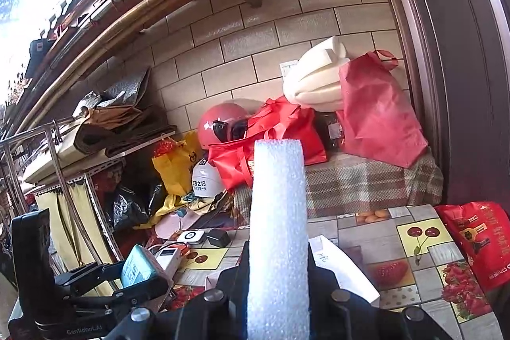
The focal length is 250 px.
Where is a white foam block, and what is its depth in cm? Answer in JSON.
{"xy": [278, 331], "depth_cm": 6.6}
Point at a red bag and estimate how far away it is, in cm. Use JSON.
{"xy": [380, 123], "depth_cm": 67.2}
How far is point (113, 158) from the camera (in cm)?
82.3
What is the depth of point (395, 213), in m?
0.637
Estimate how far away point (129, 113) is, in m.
1.015
